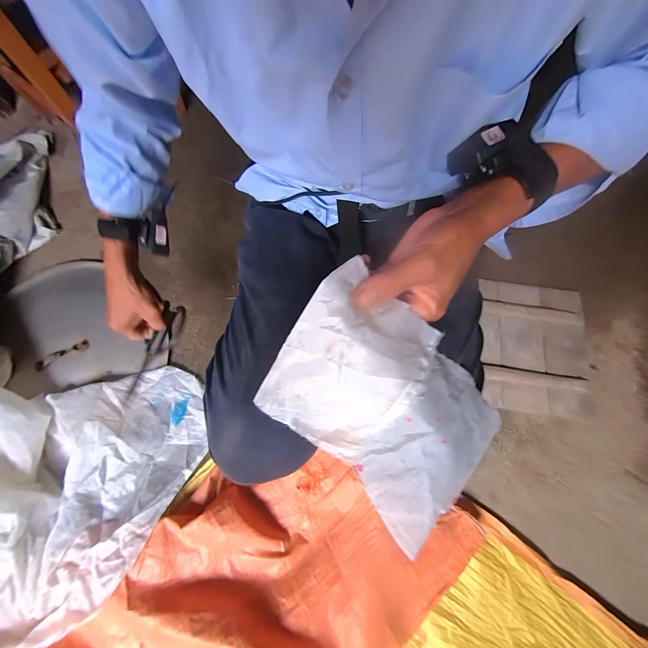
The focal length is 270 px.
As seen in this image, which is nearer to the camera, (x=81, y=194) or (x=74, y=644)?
(x=74, y=644)

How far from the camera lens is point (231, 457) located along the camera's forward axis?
227mm

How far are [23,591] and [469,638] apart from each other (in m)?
0.797

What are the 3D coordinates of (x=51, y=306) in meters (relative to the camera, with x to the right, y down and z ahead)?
(-0.677, -0.044, 0.676)

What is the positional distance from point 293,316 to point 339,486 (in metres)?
0.460

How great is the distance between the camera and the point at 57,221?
29.79 inches

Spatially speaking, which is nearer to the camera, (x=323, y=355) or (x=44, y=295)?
(x=323, y=355)

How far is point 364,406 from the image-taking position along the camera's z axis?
198 millimetres

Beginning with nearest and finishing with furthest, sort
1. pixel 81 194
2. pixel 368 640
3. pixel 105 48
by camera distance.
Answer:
pixel 105 48 → pixel 368 640 → pixel 81 194

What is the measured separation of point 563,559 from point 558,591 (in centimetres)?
5.9

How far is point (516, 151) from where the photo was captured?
0.232 meters

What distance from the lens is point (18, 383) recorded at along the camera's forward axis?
615 millimetres

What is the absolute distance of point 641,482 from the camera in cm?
61.9

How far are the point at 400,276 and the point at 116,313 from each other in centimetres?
44.1

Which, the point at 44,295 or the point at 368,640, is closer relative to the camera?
the point at 368,640

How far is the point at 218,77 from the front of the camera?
21.4cm

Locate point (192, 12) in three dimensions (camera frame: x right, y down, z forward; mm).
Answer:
(-84, -198, 173)

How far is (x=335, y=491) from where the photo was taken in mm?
574

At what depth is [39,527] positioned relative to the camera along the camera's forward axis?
0.496 metres

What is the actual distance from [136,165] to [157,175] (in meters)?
0.035

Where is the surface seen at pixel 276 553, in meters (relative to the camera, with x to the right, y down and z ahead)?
(-0.092, 0.448, 0.532)

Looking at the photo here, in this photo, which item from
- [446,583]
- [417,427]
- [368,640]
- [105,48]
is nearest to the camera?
[417,427]

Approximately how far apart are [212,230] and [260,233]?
1.792 feet
